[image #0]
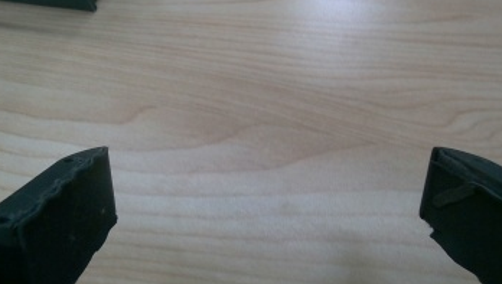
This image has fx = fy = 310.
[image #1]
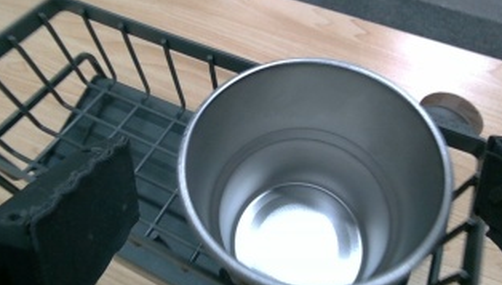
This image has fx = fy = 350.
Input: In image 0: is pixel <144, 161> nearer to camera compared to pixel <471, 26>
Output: Yep
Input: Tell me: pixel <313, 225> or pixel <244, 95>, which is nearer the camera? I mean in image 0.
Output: Pixel <313, 225>
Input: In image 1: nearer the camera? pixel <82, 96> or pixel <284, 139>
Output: Pixel <284, 139>
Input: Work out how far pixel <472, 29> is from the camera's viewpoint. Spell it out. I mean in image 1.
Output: One hundred thirty-four centimetres
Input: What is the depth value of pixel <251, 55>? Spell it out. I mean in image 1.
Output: Thirty-one centimetres
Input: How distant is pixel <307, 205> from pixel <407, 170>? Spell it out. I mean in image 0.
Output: Five centimetres
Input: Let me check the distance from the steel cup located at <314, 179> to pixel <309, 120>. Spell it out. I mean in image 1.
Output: Three centimetres
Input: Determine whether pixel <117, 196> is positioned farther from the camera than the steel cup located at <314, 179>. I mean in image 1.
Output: Nope
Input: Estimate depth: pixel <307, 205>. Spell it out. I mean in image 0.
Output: Thirteen centimetres
